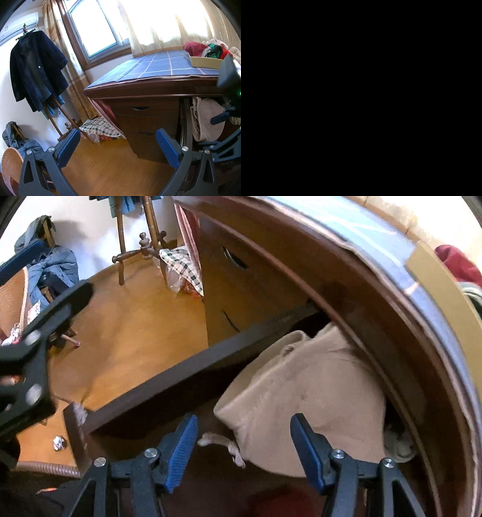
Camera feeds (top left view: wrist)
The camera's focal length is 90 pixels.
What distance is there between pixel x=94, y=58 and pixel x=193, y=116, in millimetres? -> 1202 millimetres
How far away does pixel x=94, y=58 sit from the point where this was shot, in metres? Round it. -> 1.08 metres
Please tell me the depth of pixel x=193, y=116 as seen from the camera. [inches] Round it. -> 7 inches
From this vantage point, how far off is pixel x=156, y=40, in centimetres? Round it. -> 55 centimetres
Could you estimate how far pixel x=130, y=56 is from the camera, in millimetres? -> 782 millimetres
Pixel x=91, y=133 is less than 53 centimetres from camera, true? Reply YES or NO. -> NO
